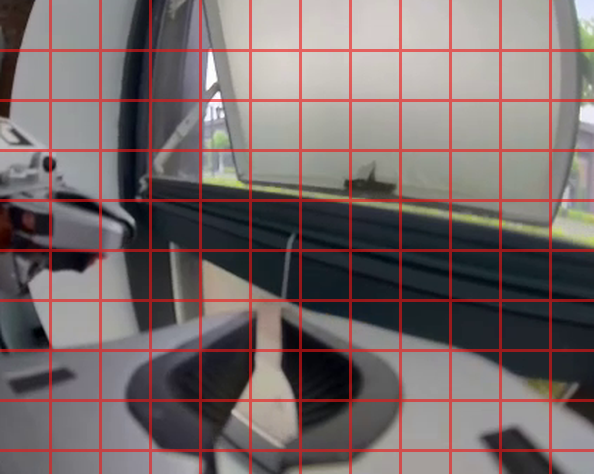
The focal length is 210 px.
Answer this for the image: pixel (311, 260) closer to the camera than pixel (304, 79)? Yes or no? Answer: Yes.
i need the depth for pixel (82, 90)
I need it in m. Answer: 0.238 metres.
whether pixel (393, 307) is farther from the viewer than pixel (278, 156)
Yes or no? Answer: No.
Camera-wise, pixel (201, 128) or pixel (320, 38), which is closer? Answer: Pixel (320, 38).
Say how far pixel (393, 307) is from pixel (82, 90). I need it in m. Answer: 0.648 metres.
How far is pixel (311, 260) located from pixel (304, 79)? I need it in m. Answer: 0.433 metres.
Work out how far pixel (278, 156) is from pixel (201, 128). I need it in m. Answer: 0.250 metres.
